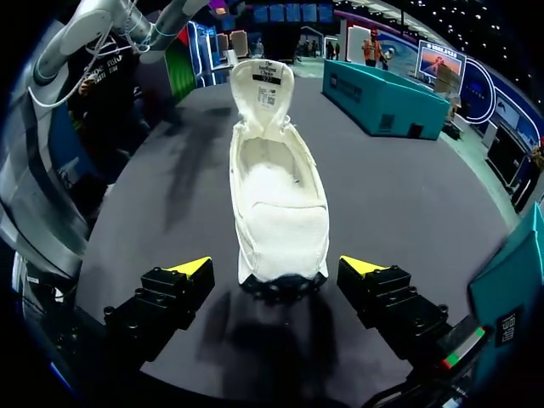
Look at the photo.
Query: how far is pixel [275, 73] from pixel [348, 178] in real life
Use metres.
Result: 0.192m
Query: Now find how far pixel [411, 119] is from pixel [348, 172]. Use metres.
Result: 0.273m
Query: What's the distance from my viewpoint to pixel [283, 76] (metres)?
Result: 0.158m
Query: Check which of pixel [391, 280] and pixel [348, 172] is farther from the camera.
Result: pixel [348, 172]
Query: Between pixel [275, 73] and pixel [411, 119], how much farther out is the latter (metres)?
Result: 0.169m
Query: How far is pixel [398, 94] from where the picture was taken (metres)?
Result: 0.281m
